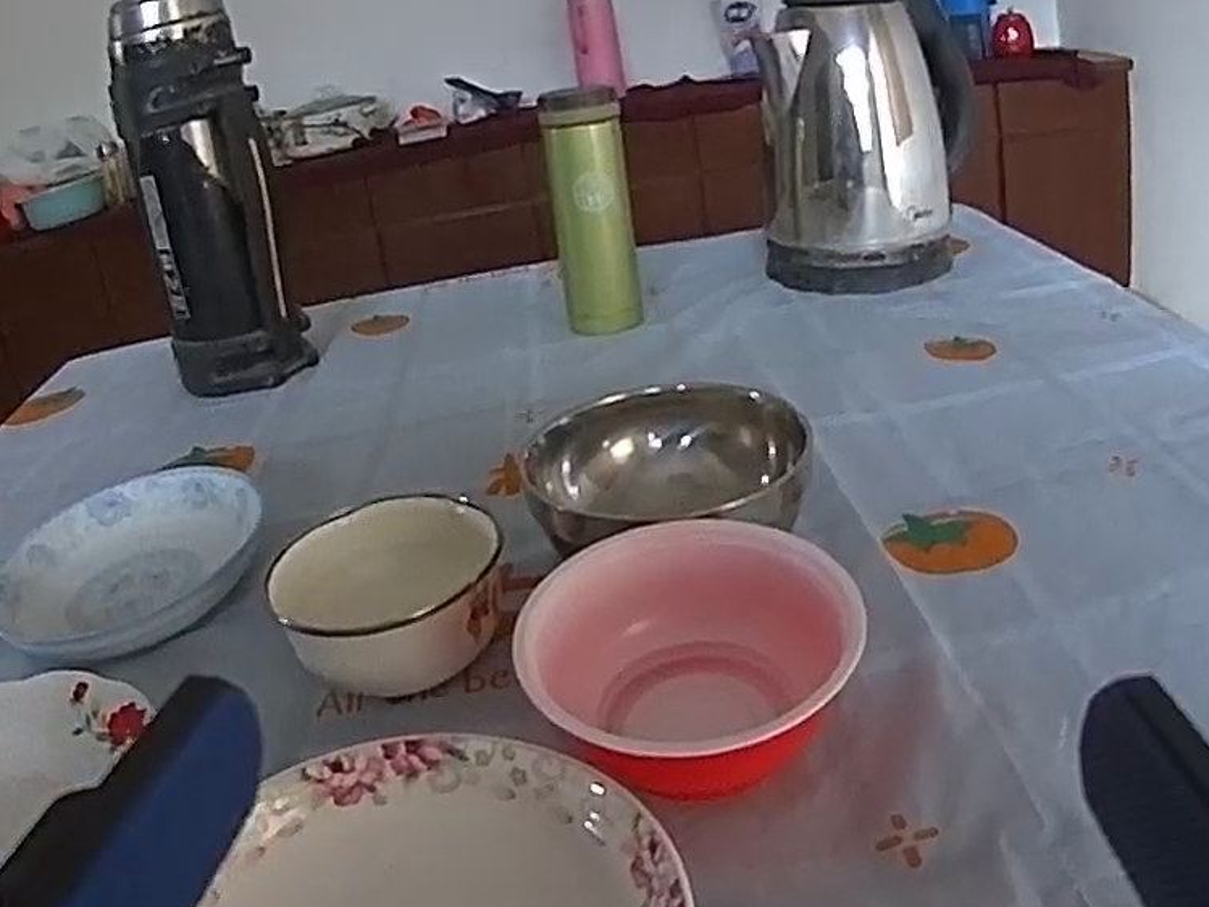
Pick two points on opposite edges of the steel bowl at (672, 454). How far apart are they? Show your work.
Actual size ≈ 12.8 cm
Edges: (524, 481), (809, 447)
Apparent size = √((809 - 524)² + (481 - 447)²) = 287 px
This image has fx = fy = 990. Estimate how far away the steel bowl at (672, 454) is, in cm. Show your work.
Depth = focal length · actual size / apparent size = 990 · 12.8 / 287 = 44.2 cm
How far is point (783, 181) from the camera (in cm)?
80.3
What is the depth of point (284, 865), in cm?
28.9
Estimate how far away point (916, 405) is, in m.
0.576
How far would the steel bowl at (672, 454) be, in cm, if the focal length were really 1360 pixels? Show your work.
Depth = focal length · actual size / apparent size = 1360 · 12.8 / 287 = 60.7 cm
